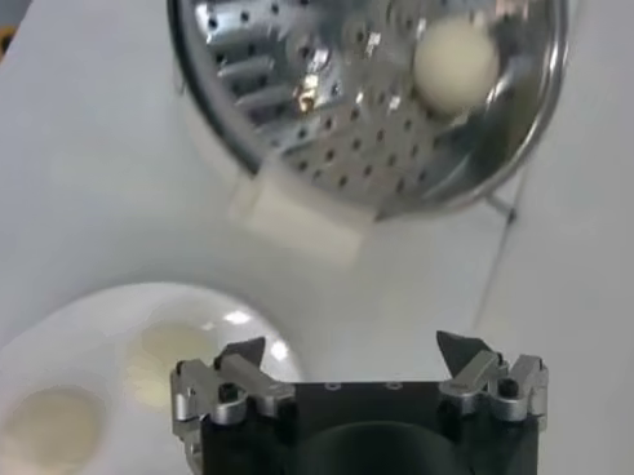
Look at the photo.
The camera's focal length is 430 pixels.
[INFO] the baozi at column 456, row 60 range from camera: 34.8 cm.
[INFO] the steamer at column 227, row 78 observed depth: 30.7 cm.
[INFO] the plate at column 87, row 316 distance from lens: 40.4 cm.
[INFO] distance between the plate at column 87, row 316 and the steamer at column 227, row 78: 25.8 cm.
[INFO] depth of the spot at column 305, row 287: 49.0 cm.
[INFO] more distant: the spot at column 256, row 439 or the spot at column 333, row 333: The spot at column 333, row 333.
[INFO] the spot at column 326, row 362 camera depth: 49.8 cm.
